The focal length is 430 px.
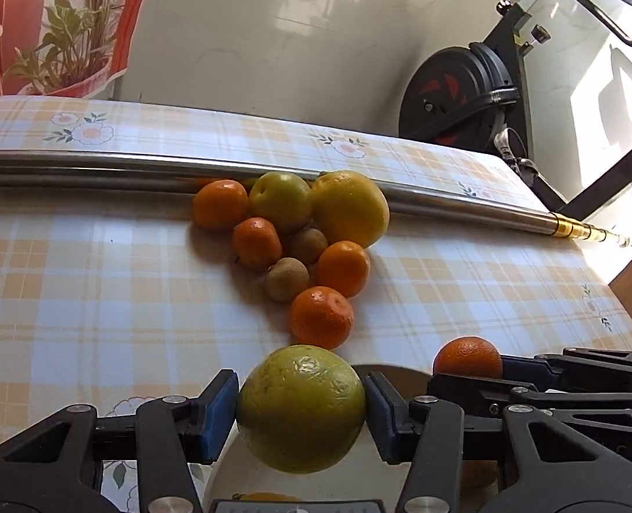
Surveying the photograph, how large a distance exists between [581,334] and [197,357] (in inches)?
14.62

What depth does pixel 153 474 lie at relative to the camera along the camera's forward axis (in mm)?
67

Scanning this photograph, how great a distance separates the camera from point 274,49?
1.319 meters

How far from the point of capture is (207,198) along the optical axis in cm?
28.6

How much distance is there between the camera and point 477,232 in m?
0.438

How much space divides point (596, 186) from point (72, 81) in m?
1.215

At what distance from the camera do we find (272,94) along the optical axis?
1446 mm

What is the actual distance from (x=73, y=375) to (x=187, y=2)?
125.6 centimetres

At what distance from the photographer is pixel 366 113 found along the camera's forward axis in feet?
5.260

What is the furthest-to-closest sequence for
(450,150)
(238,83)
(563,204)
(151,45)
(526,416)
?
1. (238,83)
2. (151,45)
3. (563,204)
4. (450,150)
5. (526,416)

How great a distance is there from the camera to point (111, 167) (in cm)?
28.0

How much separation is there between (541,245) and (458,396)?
36.8 cm

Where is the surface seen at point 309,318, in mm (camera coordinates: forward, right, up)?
(246, -4, -35)

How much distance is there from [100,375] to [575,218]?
991mm

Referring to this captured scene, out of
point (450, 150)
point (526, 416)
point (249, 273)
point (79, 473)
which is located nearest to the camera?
point (79, 473)

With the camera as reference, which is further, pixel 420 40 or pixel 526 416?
pixel 420 40

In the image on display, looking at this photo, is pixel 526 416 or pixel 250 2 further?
pixel 250 2

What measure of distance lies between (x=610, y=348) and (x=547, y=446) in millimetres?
411

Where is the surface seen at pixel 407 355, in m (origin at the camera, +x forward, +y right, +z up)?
(0.285, 0.062, -0.066)

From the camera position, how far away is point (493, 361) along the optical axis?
20.7 cm

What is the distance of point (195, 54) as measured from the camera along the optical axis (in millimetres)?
1237

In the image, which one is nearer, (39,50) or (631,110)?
(39,50)

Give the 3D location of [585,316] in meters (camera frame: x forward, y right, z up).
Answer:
(0.407, 0.295, -0.062)
